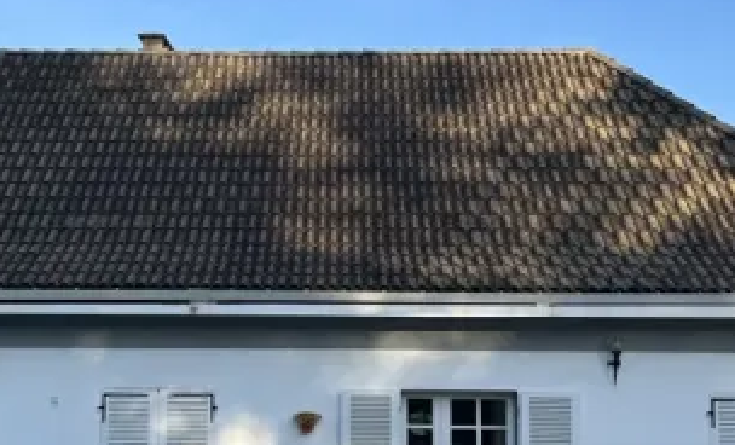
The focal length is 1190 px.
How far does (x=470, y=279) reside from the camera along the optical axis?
41.0 feet

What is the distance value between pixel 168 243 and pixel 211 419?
6.74ft

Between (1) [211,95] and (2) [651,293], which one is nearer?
(2) [651,293]

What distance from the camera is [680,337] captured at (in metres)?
12.8

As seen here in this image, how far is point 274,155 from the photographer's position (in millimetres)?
14928

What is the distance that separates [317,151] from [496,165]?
2.24m

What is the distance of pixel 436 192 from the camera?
561 inches

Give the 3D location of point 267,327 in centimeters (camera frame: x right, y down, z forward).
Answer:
(-108, 113, 1268)

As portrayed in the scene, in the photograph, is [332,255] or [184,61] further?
[184,61]

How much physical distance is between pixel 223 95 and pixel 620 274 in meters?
6.32

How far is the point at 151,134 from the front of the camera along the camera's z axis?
50.2ft

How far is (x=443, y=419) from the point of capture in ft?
42.1

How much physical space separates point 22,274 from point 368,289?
3651 mm

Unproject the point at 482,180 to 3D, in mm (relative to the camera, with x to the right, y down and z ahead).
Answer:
(1379, -506, 14504)

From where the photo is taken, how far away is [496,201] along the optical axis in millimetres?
14084

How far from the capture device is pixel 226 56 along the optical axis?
57.0 ft

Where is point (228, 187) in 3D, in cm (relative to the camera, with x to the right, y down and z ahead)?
(-167, -42, 1425)

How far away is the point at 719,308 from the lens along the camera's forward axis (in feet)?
40.3

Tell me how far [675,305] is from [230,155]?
226 inches

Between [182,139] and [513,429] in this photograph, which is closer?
[513,429]

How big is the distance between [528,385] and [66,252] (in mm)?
5208
